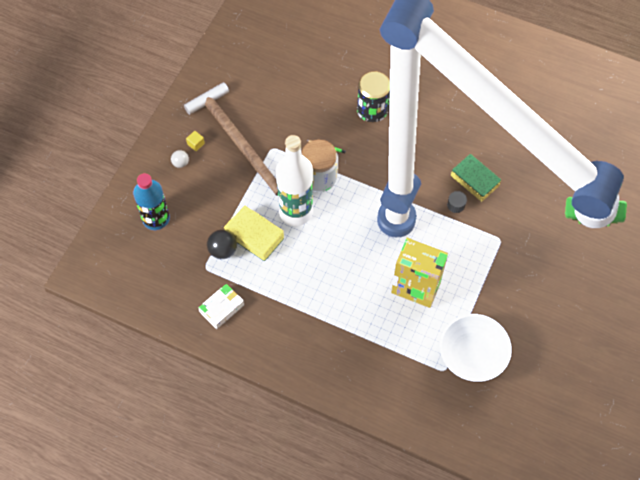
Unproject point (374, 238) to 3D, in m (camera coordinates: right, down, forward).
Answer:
(0.122, -0.003, 2.323)

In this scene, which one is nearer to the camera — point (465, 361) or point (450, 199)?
point (465, 361)

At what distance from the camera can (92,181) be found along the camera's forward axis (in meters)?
3.332

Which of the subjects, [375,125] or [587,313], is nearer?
[587,313]

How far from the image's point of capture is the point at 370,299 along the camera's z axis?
2257 mm

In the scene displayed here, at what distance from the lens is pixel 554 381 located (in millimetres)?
2175

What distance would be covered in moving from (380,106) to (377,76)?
0.227ft

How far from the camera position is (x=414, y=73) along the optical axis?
181.3cm

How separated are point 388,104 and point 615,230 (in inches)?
23.37

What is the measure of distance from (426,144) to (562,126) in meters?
0.328

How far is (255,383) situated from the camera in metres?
2.183

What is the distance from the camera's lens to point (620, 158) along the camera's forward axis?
241.4 centimetres

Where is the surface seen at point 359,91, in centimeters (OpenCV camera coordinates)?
(9.1, -34.1, 238.1)

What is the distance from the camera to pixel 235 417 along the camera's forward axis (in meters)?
2.987

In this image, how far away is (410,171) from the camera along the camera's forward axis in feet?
6.920

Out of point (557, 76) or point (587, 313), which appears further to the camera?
point (557, 76)

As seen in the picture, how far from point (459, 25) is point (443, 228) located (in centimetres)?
57.2
